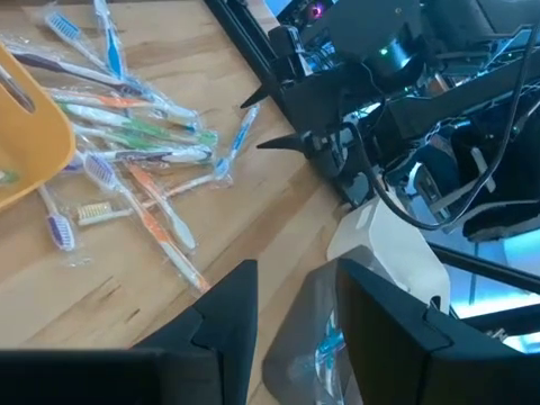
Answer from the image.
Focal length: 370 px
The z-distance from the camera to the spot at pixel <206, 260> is 38 cm.
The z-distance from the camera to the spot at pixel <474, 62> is 35 cm.
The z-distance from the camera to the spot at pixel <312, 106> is 38 cm.
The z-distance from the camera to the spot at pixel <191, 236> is 38 cm.
